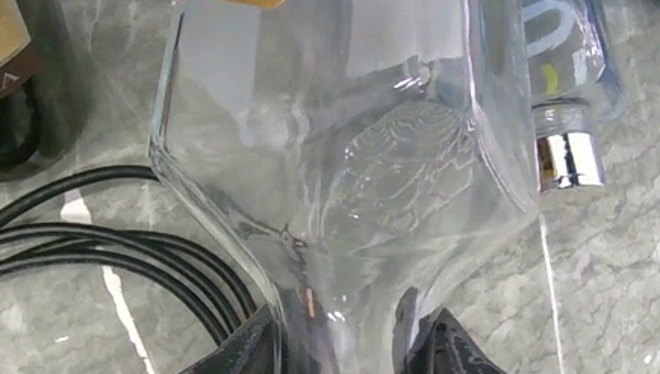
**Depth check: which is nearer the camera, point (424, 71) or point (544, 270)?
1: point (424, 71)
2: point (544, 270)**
1

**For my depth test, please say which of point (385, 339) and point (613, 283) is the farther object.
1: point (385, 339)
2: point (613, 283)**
2

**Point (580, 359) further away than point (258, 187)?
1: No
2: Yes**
2

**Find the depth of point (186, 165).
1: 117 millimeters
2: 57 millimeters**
1

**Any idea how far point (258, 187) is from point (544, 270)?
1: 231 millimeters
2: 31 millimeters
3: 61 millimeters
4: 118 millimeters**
1

